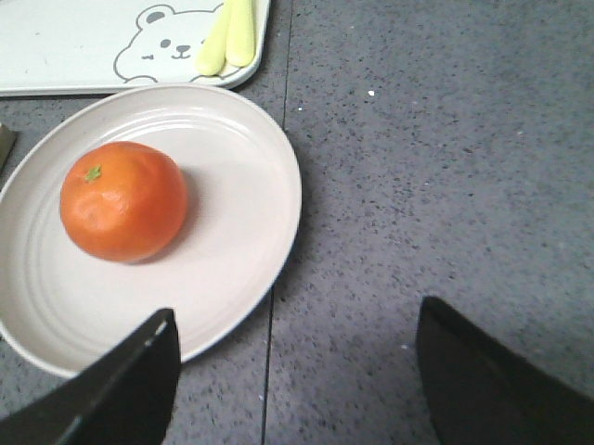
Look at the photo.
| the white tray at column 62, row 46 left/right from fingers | left by 20.9 cm |
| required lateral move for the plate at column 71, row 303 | left |
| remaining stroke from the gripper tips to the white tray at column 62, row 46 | 33.1 cm |
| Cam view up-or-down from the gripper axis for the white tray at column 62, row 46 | up |
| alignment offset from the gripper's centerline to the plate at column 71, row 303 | left by 14.0 cm / down by 8.0 cm |
